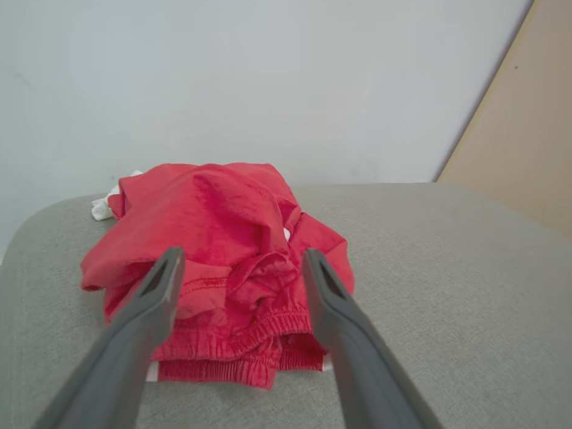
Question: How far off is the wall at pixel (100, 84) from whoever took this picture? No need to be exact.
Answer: 20 inches

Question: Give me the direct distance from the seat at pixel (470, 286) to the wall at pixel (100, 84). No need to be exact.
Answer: 25 inches

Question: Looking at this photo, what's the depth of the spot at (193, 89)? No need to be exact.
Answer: 23 inches

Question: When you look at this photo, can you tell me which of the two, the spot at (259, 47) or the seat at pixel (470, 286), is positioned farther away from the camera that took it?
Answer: the spot at (259, 47)

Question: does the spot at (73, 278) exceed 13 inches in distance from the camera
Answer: no

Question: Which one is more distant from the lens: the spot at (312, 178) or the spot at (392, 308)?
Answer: the spot at (312, 178)

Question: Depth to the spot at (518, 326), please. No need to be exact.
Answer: 13 inches

